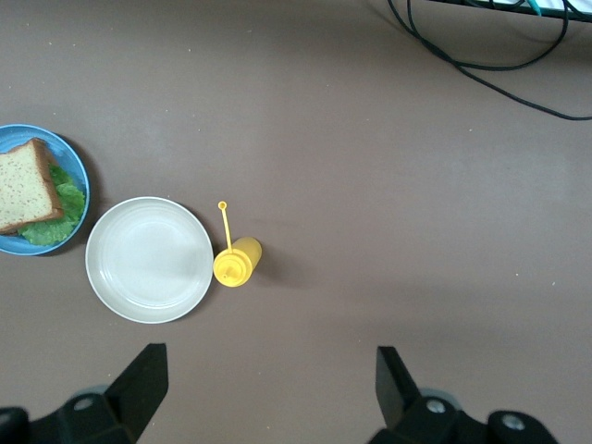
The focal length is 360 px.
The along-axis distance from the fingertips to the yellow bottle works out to 27 cm.
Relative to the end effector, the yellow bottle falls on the left.
